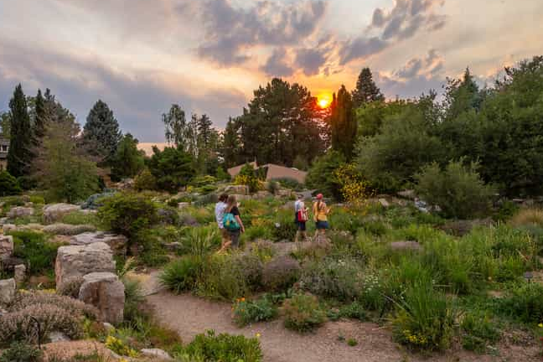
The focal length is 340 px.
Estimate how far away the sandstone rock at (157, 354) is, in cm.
403.1
